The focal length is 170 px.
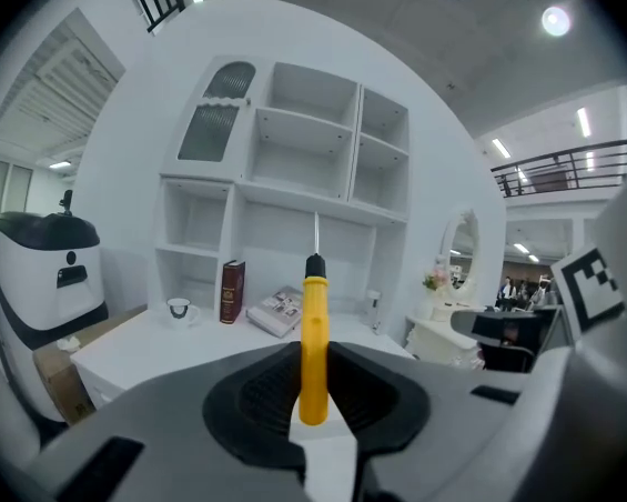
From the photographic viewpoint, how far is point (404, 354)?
20.66 inches

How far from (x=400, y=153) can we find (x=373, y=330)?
833mm

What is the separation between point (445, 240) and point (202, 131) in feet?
5.024

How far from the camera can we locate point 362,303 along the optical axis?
0.927m

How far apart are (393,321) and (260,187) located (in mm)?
1083

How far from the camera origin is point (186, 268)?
0.716 meters

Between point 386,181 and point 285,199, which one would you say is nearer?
point 285,199

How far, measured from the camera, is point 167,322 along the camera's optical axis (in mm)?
443

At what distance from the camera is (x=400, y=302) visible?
0.992 meters

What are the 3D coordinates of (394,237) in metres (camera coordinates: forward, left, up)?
(0.751, -0.384, 0.068)

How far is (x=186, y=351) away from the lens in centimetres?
35.1

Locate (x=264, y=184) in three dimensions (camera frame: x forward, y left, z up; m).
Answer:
(0.556, 0.170, 0.232)

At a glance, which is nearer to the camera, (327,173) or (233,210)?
(233,210)

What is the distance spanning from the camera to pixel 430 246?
1.026 meters

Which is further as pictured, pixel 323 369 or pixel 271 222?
pixel 271 222

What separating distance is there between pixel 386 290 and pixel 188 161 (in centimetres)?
97.8

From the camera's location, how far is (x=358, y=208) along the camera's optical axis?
63.0 centimetres

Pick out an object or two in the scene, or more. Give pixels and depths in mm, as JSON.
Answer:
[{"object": "screwdriver", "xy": [312, 343], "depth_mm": 97}]
